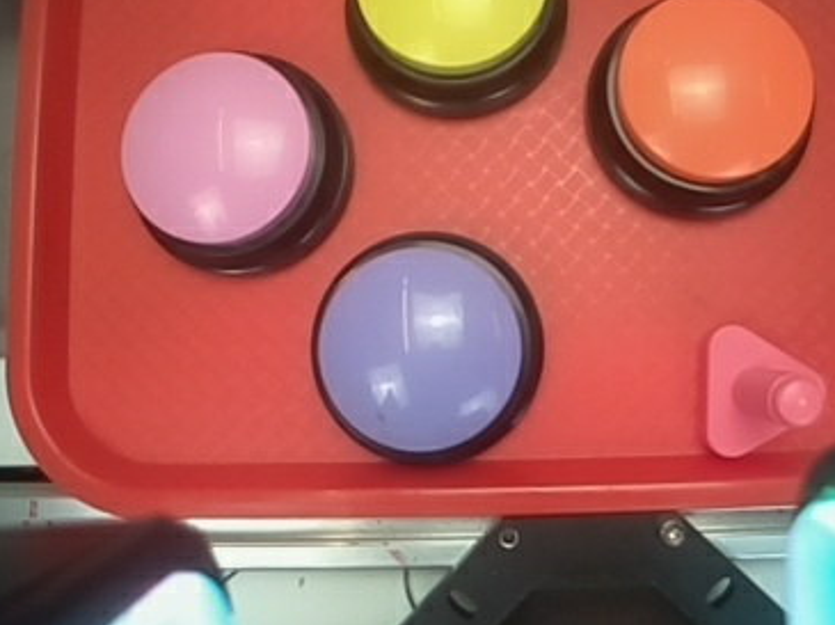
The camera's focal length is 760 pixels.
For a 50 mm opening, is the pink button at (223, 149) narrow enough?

nope

